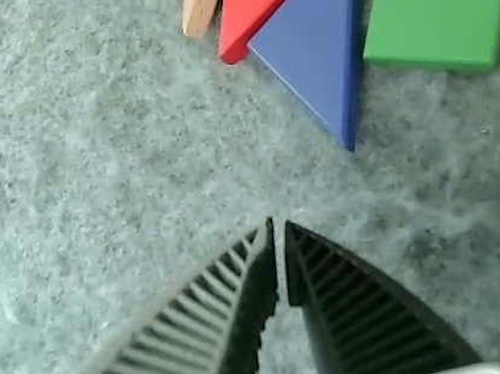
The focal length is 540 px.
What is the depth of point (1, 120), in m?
0.205
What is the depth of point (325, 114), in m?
0.149
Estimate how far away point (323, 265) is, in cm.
11.0
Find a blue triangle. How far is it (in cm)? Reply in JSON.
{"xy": [308, 43], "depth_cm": 15.5}
